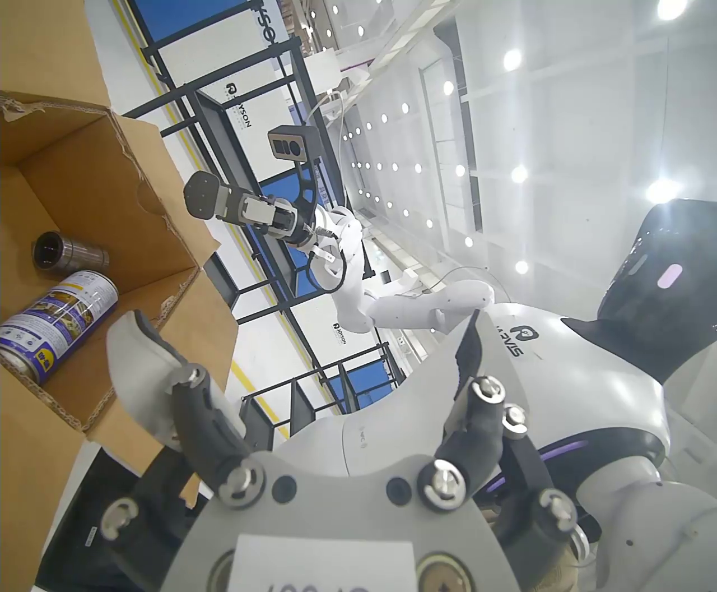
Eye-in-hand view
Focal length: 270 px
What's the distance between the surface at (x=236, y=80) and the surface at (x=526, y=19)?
4.55 m.
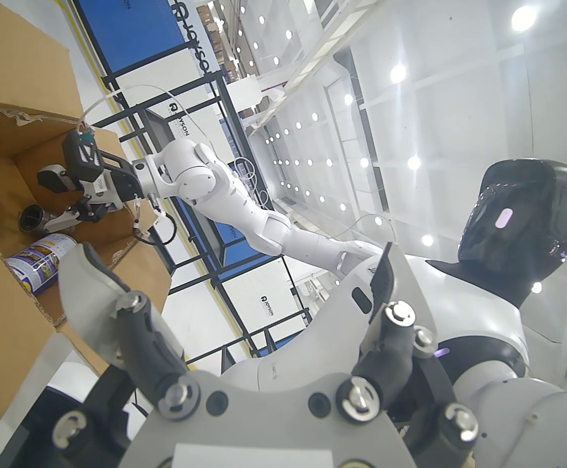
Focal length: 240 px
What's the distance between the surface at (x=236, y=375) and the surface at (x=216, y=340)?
2.45 m.
